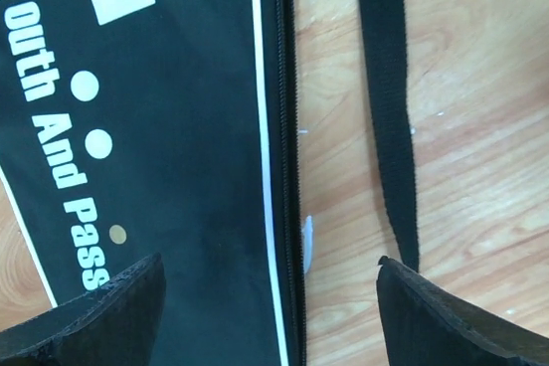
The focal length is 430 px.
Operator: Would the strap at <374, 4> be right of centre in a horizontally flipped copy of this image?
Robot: no
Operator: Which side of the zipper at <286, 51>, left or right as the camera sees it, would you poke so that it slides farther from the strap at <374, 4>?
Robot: right
